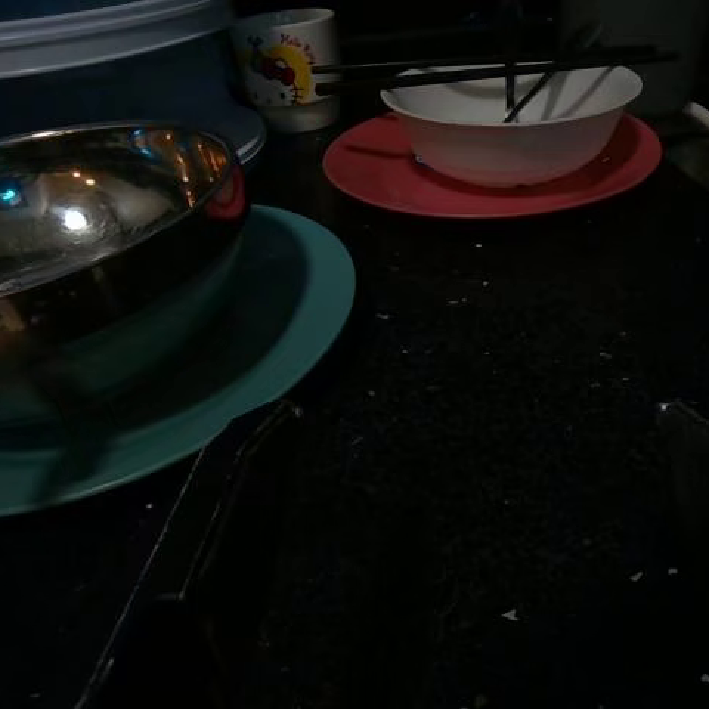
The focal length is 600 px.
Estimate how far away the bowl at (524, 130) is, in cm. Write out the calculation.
Real size: about 12.1 cm
Endpoints: (411, 142), (618, 121)
Apparent size = sqrt((618 - 411)^2 + (142 - 121)^2) = 208 px
Distance = focal length * real size / apparent size = 600 * 12.1 / 208 = 34.9 cm
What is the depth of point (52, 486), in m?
0.19
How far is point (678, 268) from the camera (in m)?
0.30
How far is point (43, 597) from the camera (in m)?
0.18
